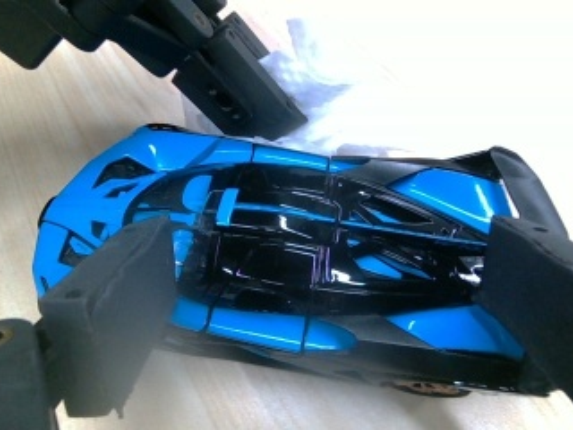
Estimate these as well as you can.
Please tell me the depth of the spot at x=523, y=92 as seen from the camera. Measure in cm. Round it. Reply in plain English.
I'd estimate 18cm.
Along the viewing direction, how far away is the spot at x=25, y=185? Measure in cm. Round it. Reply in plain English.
It's roughly 15cm from the lens.
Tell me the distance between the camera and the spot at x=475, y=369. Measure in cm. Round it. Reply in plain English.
It's 9cm away.
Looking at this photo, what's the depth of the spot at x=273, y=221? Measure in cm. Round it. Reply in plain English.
About 10cm.
